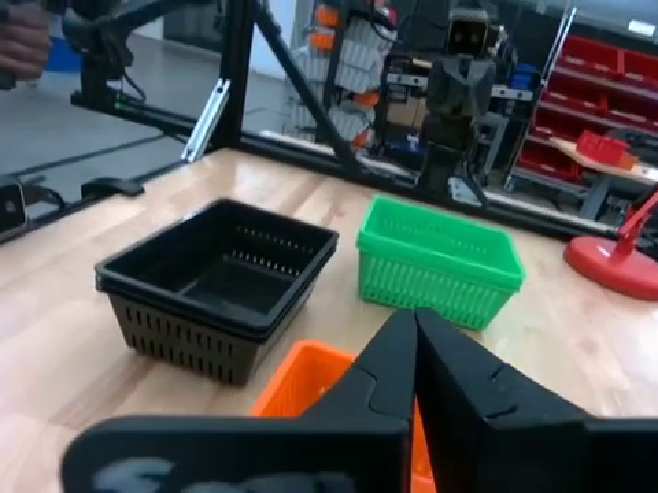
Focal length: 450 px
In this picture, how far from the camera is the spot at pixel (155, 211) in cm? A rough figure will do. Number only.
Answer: 50
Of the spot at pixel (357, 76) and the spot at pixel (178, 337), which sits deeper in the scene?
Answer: spot at pixel (357, 76)
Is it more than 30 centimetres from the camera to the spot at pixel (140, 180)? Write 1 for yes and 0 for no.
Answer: 1
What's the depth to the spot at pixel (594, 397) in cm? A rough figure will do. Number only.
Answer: 35
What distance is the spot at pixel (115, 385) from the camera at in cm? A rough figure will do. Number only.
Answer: 28
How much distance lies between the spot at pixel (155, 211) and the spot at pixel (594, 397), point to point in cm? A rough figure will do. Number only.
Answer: 46
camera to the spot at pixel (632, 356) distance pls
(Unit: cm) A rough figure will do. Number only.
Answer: 42
